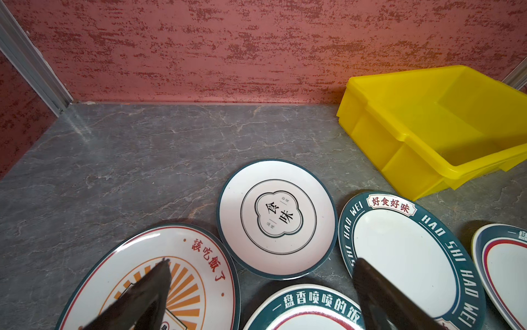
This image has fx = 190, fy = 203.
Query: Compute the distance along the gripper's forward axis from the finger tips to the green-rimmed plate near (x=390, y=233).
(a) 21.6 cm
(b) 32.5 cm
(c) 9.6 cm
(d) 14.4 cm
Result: d
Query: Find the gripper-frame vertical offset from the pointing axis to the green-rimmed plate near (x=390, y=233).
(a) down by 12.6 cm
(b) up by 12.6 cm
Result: a
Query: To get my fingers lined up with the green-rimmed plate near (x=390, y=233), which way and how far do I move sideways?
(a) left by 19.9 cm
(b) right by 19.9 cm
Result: b
